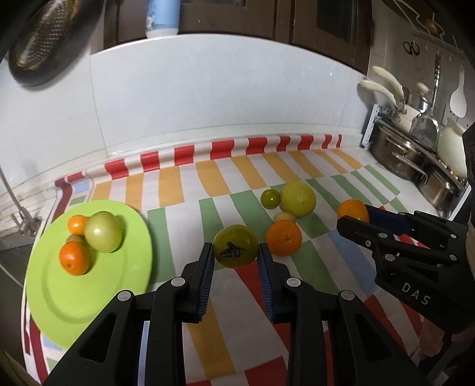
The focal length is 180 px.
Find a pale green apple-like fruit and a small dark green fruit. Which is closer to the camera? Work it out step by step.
Pale green apple-like fruit: at (103, 232), depth ~ 16.2 cm
Small dark green fruit: at (270, 198), depth ~ 24.8 cm
Compare the depths: 16.2 < 24.8
Answer: pale green apple-like fruit
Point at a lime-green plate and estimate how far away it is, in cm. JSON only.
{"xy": [98, 285], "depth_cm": 14.7}
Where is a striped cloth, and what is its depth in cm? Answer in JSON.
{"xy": [178, 190], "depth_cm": 28.1}
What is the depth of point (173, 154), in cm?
31.1
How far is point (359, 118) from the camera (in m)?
0.443
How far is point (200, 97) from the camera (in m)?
0.286
